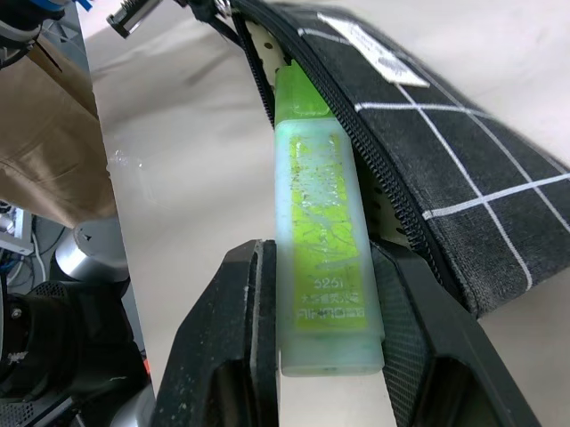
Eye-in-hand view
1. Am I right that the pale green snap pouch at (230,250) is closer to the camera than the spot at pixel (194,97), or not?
I can't tell, because I don't see any pale green snap pouch.
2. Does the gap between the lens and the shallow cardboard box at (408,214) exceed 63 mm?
No shallow cardboard box in view, so I can't say.
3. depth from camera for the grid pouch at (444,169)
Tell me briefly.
Its depth is about 115 mm.
